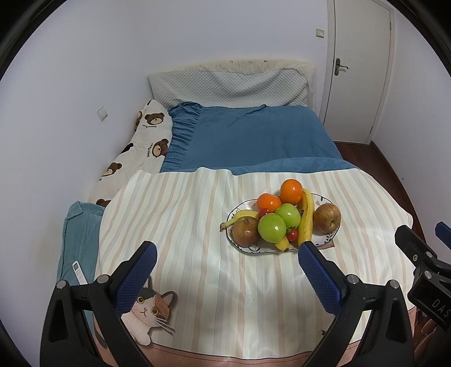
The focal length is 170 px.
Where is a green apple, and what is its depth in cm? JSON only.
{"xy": [271, 226], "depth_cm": 31.1}
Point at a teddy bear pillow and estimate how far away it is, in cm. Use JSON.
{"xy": [146, 150], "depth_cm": 107.2}
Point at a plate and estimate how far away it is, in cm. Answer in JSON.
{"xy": [320, 238], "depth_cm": 32.9}
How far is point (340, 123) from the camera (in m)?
1.56
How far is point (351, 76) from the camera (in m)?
1.09
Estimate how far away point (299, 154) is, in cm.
97.2
